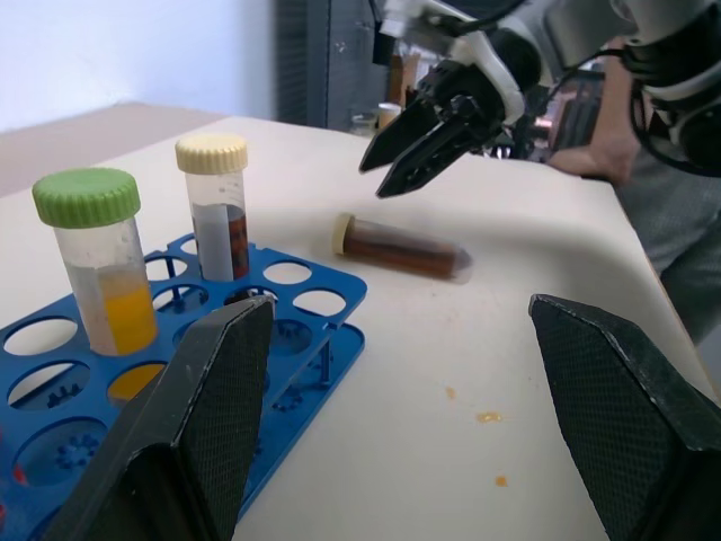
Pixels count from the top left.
How far into the scene is the surface at (593,170), counting from the camera (centimetres)? Digits only. -> 68.5
Give me the range from the camera to the surface at (549,347). Give it in centimetres. Digits only. -> 9.3
distance from camera to the surface at (91,60) (centimetres)? Digits only. -> 70.0
Along the viewing direction, how far away is the surface at (208,399) (centimetres)? Digits only. -> 6.6
So how far away from us is the surface at (204,428) in this picture (centimetres)? Digits only. -> 6.4
What is the distance between the surface at (549,347) and the surface at (425,169), measured point to point (centimetres)? Digits only. -> 23.5
Check which of the surface at (425,169) and the surface at (569,254) is farther from the camera. -> surface at (569,254)
